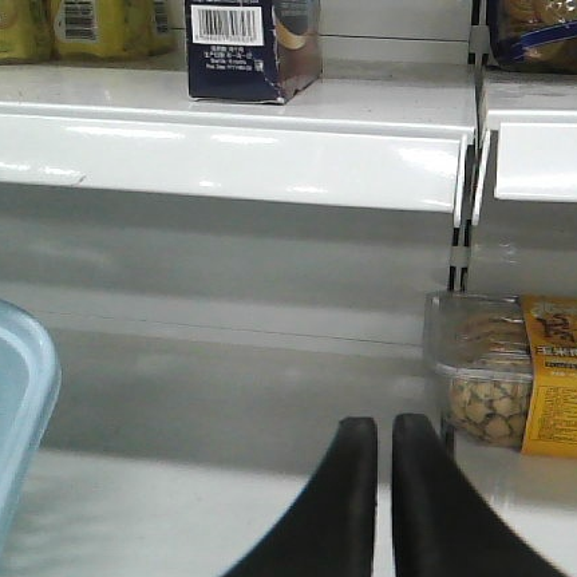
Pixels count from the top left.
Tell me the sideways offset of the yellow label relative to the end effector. Right 14.7 cm
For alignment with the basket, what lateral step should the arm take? Left 21.1 cm
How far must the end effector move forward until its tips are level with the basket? 22.7 cm
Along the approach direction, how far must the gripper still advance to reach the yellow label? 33.9 cm
